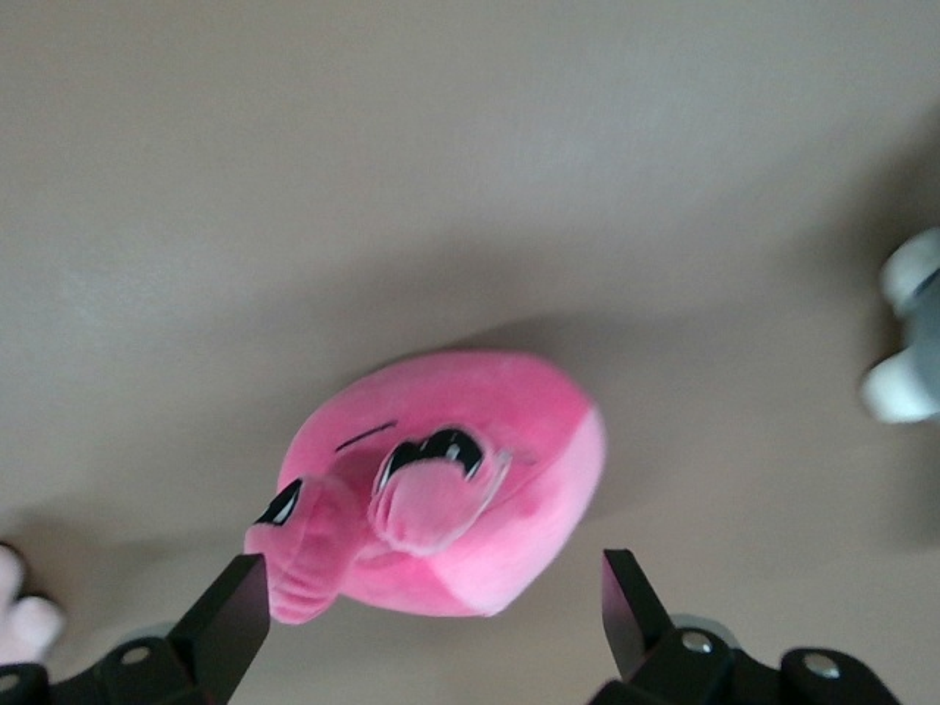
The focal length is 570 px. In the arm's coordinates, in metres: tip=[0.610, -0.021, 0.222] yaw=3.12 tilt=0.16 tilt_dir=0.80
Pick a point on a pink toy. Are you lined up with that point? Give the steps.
Pink toy: pixel (442, 478)
Spot straight below the gripper: (462, 468)
Error right in the picture: about -0.007 m
Error up in the picture: about -0.001 m
Picture right, in the arm's axes = (cos(yaw), sin(yaw)) = (cos(3.12), sin(3.12)) = (-1.000, 0.022)
Picture up, in the arm's axes = (-sin(yaw), cos(yaw)) = (-0.022, -1.000)
Move = error right * picture right + error up * picture up = -0.007 * (-1.000, 0.022) + (-0.001) * (-0.022, -1.000) = (0.007, 0.001) m
Target = tip + move = (0.610, -0.021) + (0.007, 0.001) = (0.617, -0.020) m
Length of the move = sqrt(0.007^2 + 0.001^2) = 0.007 m
Lined up (within 0.02 m)? 0.007 < 0.02, so yes
